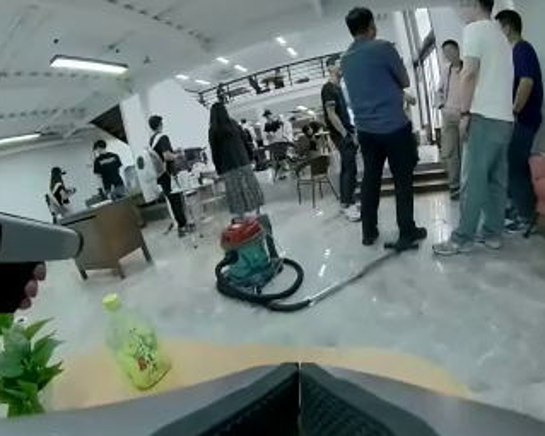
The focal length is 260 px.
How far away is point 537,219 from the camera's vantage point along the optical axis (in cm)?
136.4

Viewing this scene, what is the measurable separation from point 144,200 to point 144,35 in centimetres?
355.7

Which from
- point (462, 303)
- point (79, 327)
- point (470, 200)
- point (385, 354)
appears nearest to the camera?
point (385, 354)

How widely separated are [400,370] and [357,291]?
42.58 inches

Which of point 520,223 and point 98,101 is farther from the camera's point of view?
point 98,101

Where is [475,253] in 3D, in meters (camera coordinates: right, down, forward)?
(1.361, 0.226, 1.418)

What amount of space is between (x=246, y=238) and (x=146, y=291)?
1145 millimetres

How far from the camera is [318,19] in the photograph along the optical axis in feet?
10.864

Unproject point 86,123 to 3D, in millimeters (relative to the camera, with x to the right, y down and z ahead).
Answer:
(-4507, -2300, 5452)

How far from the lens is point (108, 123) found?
19.044 ft

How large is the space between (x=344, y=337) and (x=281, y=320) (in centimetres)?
37.6

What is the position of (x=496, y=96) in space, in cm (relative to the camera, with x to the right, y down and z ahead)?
(126.0, -72.8, 110.4)

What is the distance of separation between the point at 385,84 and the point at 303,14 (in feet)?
9.421

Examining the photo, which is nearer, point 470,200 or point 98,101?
point 470,200

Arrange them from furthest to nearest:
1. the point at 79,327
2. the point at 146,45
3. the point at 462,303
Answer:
the point at 146,45 > the point at 79,327 > the point at 462,303

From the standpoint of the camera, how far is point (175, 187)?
9.607 feet

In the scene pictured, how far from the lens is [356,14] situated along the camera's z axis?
145.3 centimetres

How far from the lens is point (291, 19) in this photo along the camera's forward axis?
3.418 meters

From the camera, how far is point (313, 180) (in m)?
3.519

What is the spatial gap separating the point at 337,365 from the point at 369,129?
1.591m

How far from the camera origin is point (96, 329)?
163.7 centimetres

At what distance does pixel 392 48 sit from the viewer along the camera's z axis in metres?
1.419
